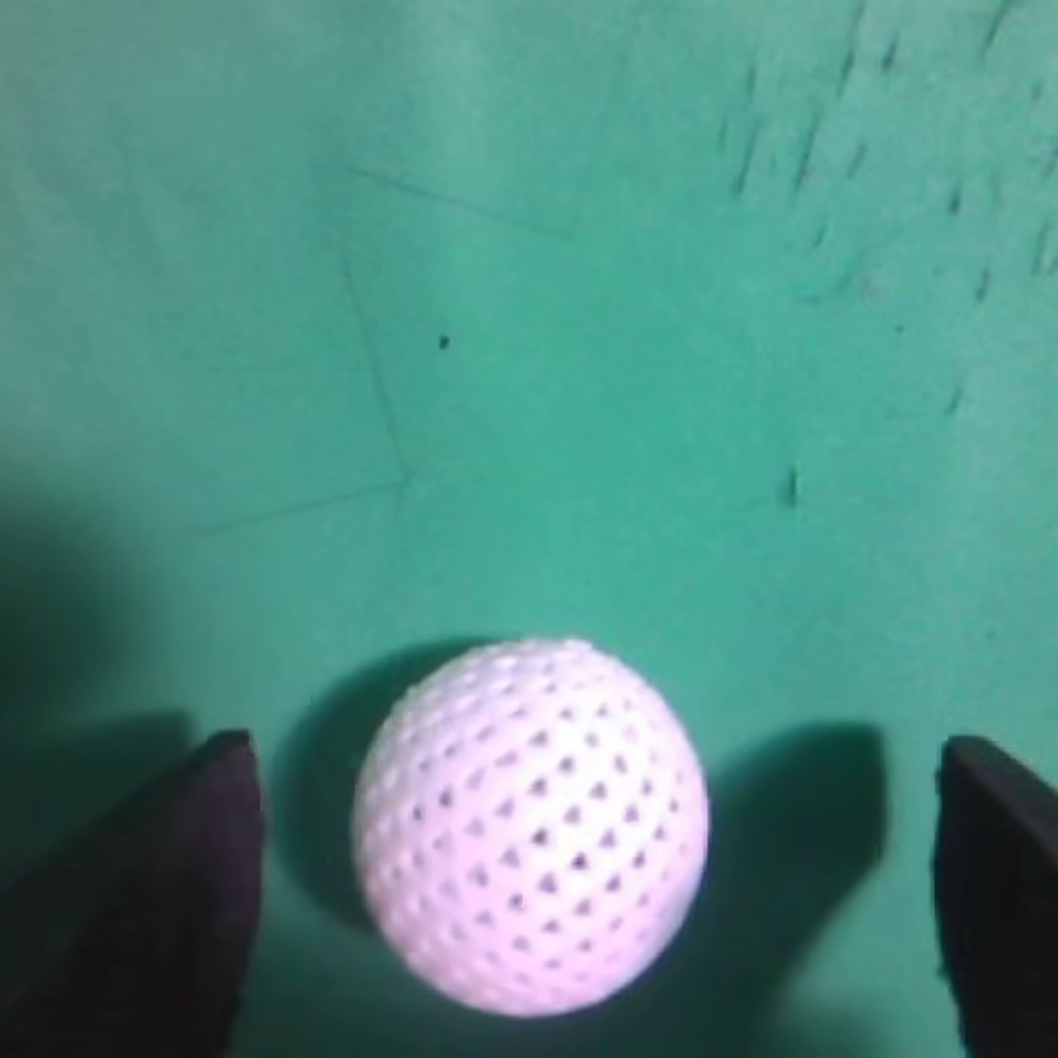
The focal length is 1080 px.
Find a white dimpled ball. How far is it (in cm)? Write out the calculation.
Location: (532, 827)
Edge pixels: (530, 640), (530, 1017)
Size in the image = 1017 - 640 = 377 px
Real size ≈ 4.1 cm
Depth = focal length × real size / size in the image = 1080 × 4.1 / 377 = 11.7 cm
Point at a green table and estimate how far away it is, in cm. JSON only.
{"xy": [554, 289], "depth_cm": 13.5}
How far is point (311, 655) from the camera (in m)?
0.149
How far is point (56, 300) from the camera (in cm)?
14.4
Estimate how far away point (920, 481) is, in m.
0.134
